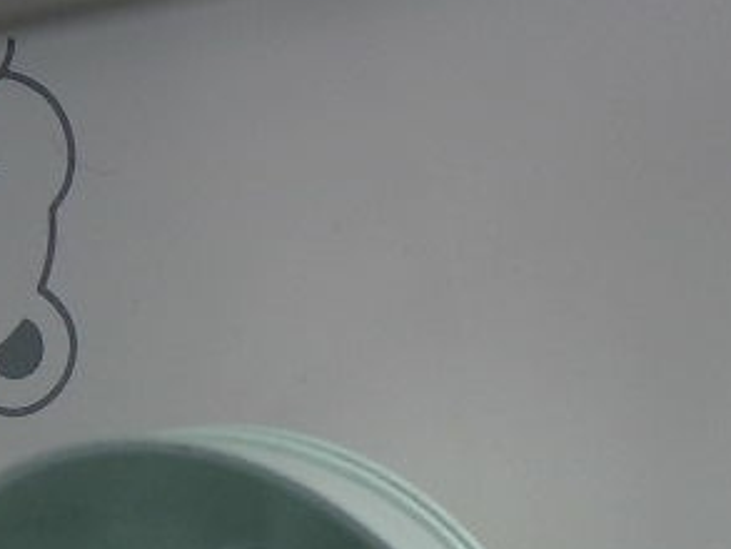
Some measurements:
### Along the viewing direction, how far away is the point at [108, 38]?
30.0 centimetres

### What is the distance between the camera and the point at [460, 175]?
27.5 centimetres

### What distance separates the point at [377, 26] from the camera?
28.3 centimetres

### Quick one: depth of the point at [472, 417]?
27.0 centimetres

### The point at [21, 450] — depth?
29.7 centimetres

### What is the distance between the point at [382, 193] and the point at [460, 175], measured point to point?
1.9 centimetres

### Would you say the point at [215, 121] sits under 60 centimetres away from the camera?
yes

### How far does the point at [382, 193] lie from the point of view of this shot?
28.0 centimetres

